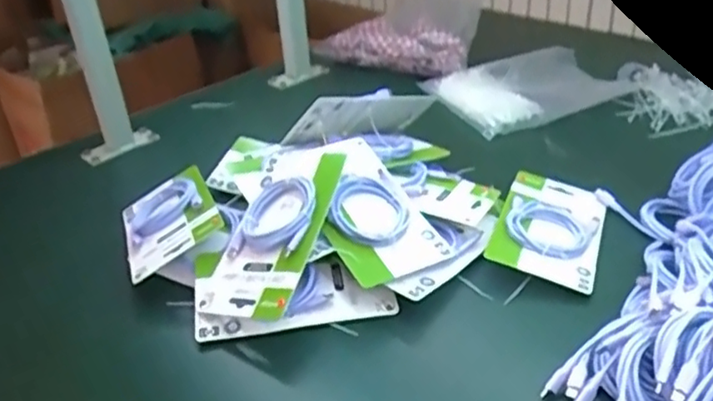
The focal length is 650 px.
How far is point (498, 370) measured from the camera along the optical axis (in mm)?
622

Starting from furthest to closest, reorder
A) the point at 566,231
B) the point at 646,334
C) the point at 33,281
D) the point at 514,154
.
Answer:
the point at 33,281 > the point at 514,154 > the point at 566,231 > the point at 646,334

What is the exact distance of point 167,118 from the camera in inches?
35.99

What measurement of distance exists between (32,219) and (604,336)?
2.724ft

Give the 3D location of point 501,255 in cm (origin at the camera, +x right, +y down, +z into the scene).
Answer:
(13.3, 5.1, 59.9)

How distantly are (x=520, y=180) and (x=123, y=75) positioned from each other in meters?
1.094

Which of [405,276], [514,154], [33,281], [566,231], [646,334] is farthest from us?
[33,281]

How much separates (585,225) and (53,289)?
3.007ft

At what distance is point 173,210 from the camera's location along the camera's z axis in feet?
2.178

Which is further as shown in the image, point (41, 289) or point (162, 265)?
point (41, 289)

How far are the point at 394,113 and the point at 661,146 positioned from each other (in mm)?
335

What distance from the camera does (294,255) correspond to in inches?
21.67

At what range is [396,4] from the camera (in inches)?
37.26

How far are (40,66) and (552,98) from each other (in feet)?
4.362

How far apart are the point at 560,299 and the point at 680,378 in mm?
169

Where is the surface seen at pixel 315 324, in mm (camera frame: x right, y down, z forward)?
(-36, 110, 575)

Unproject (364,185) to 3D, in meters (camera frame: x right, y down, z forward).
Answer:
(0.008, -0.015, 0.624)

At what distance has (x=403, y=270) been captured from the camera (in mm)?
581

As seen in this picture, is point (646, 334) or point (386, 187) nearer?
point (646, 334)

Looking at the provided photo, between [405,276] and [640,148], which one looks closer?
[405,276]

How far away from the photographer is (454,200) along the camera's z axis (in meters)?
0.660

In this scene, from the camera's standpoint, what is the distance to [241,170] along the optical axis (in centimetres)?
74.3

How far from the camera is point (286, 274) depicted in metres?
0.547
